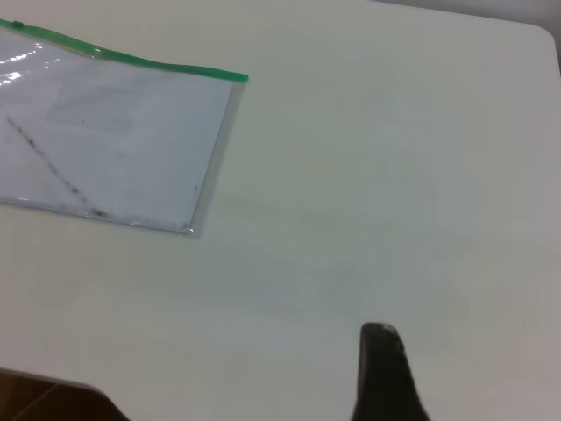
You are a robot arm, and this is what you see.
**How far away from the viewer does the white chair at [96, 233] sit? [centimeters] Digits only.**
not in frame

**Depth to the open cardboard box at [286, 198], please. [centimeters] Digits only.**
not visible

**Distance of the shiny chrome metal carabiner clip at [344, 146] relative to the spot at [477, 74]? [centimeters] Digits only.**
no shiny chrome metal carabiner clip visible

**Give me the depth of the bag at [114, 149]. [centimeters] Digits only.**
59.3

